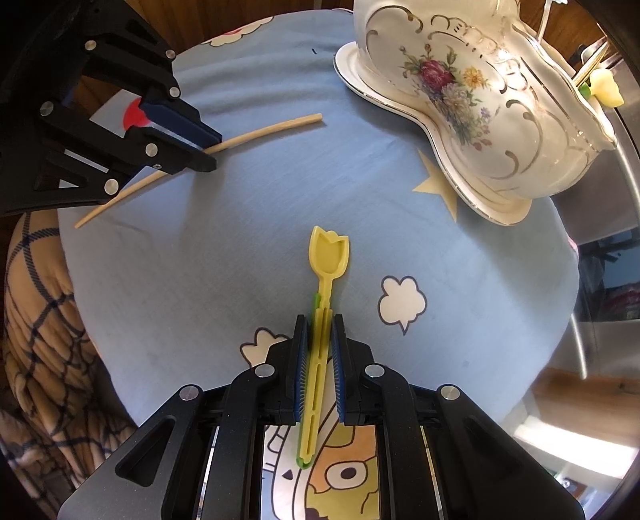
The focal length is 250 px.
> Less than 50 mm between the lens and the point at (316,227)? Yes or no?
no
> Less than 200 mm between the lens and the point at (379,181)? Yes or no?
yes
> Less than 60 mm between the lens and the point at (375,280)? Yes or no?
no
> Less than 200 mm between the lens and the point at (413,129)? Yes or no?
yes
